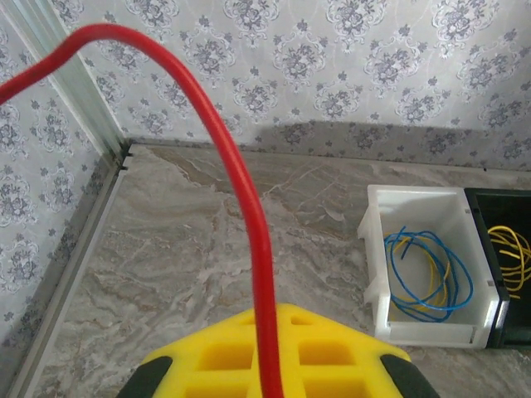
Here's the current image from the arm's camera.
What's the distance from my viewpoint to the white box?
16.8 inches

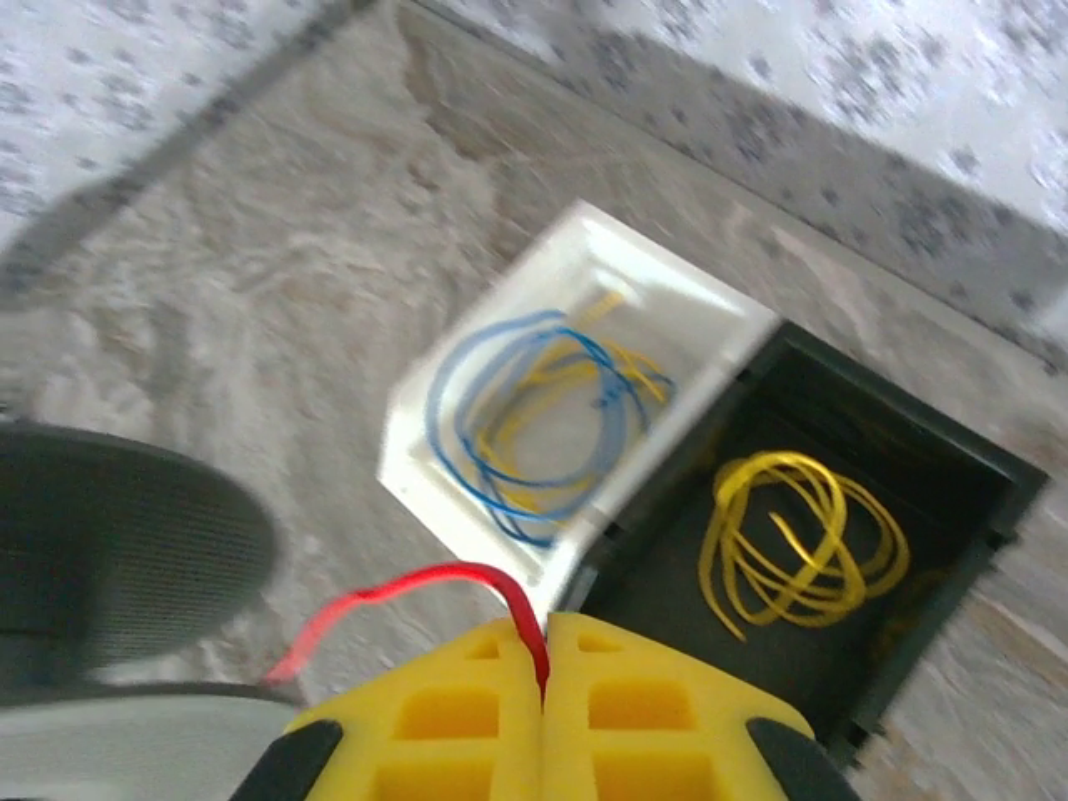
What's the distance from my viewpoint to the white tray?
13.4 inches

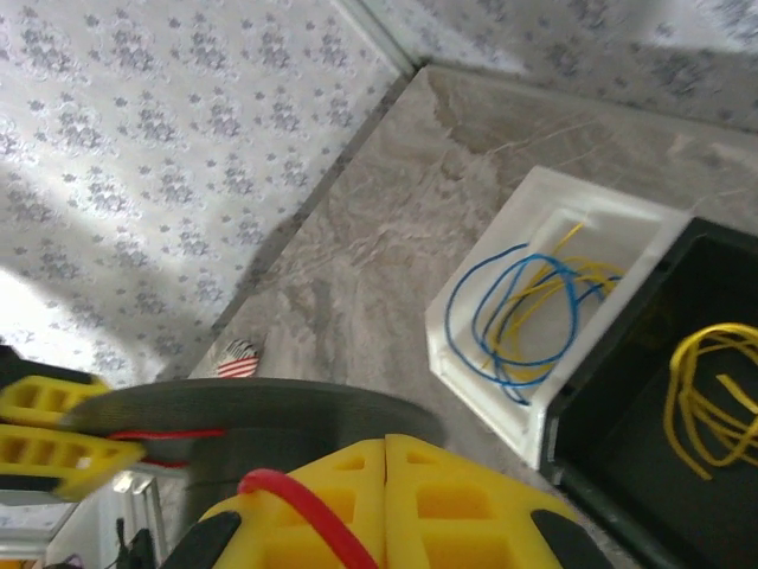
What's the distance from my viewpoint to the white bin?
12.3 inches

